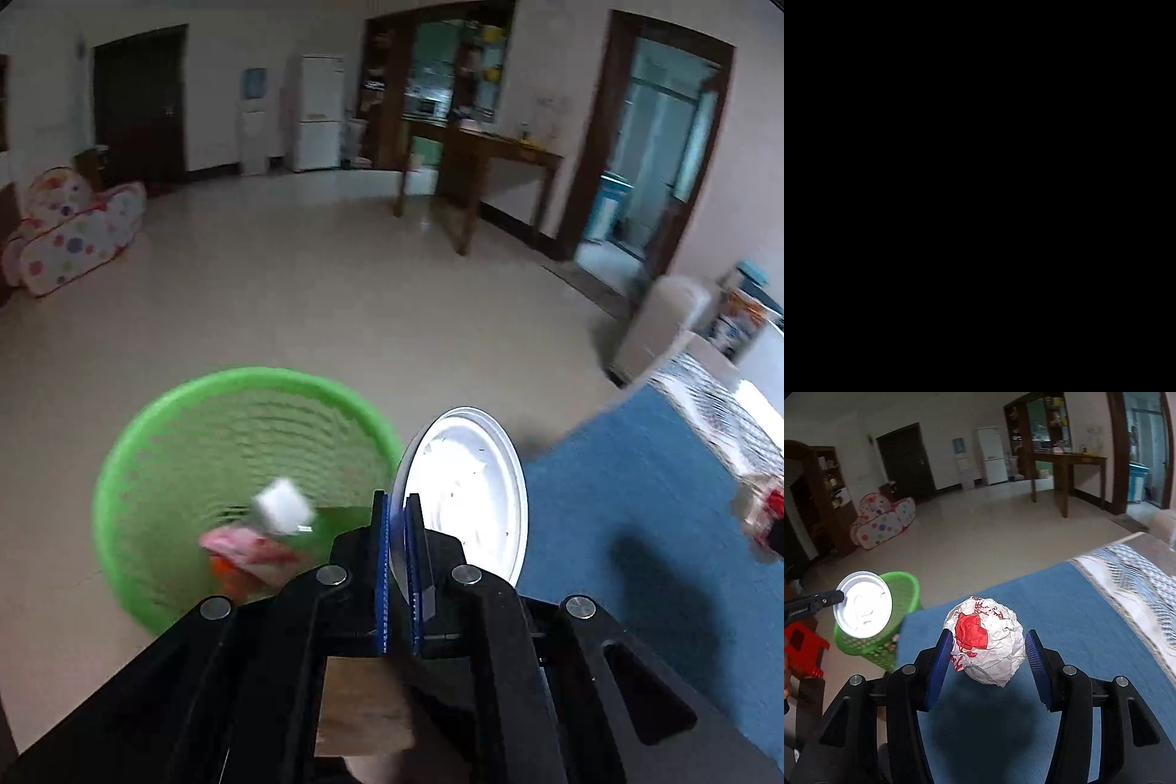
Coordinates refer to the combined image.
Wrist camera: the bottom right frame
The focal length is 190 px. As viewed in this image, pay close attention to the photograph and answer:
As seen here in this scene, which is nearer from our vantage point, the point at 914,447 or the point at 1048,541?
the point at 1048,541

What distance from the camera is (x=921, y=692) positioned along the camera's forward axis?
63 mm

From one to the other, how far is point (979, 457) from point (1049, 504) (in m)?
2.401

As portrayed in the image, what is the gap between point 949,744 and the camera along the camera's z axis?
150mm

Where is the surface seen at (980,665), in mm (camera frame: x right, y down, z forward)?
(0, 46, 104)

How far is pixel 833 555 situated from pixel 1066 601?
161.72 inches

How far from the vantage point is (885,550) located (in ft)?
7.391

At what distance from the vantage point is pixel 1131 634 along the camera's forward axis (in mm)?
189

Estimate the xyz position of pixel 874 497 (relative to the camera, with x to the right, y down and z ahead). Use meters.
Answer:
(-2.114, -1.768, 2.925)

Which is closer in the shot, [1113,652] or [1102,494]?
[1113,652]

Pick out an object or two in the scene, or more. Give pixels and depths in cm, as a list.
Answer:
- basket (904, 590): 50.9 cm
- lid (863, 613): 22.7 cm
- blue cloth (1048, 603): 27.0 cm

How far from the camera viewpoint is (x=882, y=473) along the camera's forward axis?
3185 millimetres

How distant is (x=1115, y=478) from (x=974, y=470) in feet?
10.582

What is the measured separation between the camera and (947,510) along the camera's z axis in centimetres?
289.7

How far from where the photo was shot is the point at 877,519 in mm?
2256

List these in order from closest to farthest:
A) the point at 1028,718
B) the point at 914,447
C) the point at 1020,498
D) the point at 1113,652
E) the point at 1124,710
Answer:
the point at 1124,710
the point at 1028,718
the point at 1113,652
the point at 1020,498
the point at 914,447

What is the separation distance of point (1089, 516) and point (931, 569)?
1.933 meters

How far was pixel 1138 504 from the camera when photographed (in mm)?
2096
